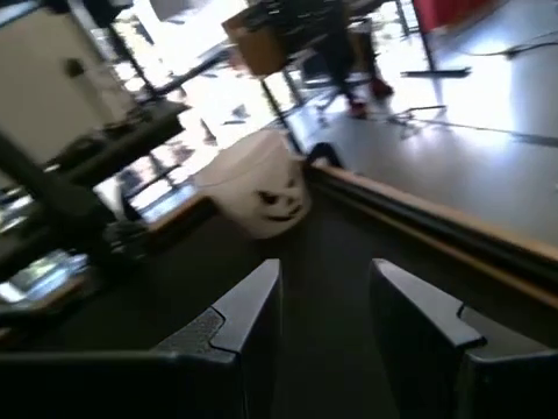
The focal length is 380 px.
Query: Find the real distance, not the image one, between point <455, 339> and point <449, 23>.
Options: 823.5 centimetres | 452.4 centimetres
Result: 452.4 centimetres
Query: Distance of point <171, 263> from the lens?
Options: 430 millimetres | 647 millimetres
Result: 647 millimetres
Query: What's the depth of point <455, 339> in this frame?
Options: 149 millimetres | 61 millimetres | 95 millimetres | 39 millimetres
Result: 61 millimetres
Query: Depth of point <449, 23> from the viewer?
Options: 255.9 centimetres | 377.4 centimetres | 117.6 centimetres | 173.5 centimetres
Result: 377.4 centimetres
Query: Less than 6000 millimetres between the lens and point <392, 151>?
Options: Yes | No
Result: Yes
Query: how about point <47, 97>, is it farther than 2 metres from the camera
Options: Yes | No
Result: Yes
